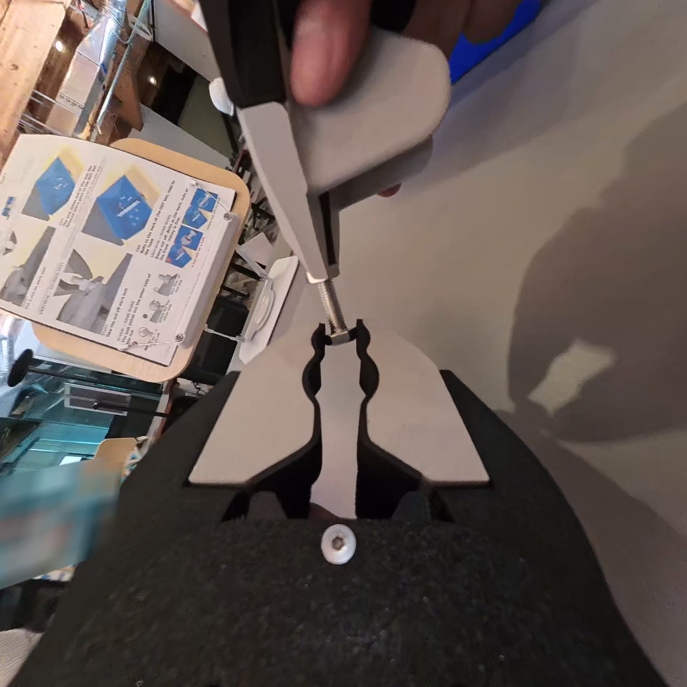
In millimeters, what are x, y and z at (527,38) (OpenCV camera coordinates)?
(145, -239, 226)

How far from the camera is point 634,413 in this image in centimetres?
11.4

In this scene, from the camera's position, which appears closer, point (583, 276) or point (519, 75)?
point (583, 276)

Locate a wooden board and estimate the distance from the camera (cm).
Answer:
(229, 258), 44.3 cm

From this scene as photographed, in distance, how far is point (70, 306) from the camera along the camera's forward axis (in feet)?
1.370

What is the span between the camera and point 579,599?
0.046 meters

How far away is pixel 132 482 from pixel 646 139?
245mm

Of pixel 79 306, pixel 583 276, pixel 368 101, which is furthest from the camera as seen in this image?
pixel 79 306

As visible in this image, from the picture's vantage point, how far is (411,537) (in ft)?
0.163

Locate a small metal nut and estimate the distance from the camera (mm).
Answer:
(339, 339), 124 mm

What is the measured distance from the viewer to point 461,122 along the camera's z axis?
10.27 inches

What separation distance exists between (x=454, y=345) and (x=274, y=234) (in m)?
4.338

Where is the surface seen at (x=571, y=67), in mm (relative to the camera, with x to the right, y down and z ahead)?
(148, -178, 186)

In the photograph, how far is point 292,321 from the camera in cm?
44.6

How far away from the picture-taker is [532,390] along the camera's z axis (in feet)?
0.477

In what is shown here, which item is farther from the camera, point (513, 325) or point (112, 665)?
point (513, 325)

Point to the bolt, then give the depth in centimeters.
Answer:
(332, 304), 12.3 centimeters

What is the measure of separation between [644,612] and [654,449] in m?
0.054

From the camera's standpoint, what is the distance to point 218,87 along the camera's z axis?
87.83 inches

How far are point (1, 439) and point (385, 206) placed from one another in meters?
7.233
